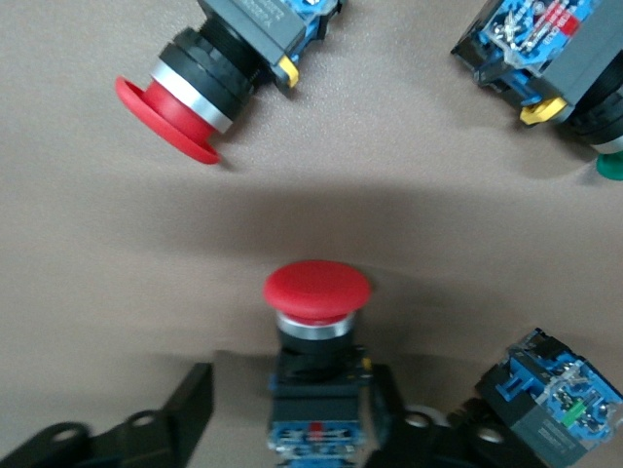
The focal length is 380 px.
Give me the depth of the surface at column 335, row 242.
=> Approximately 15.6 cm.
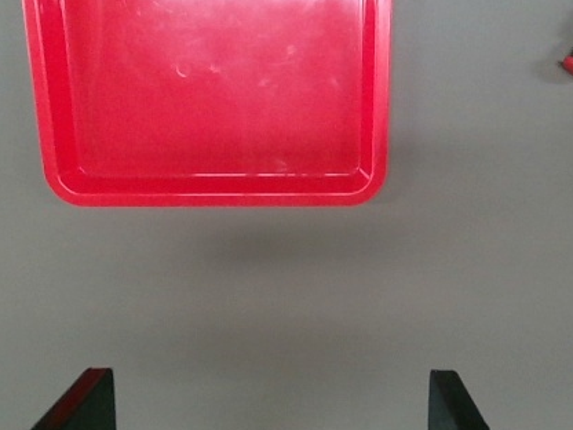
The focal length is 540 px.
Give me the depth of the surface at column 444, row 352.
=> Approximately 60.5 cm.
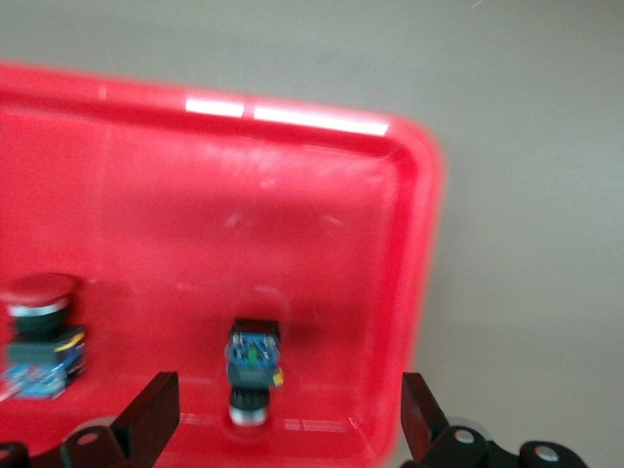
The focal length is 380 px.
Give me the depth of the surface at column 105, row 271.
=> Approximately 26.9 cm.
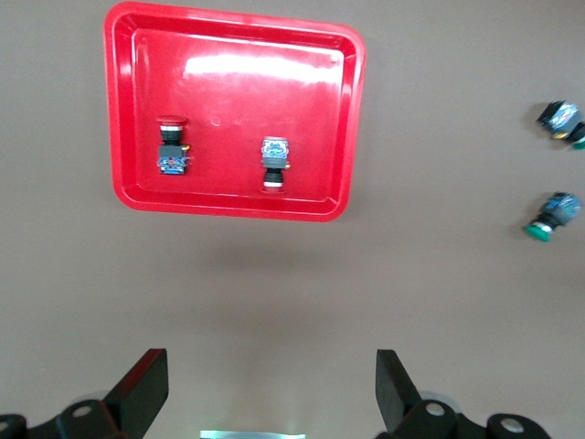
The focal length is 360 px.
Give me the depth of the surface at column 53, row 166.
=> Approximately 50.5 cm.
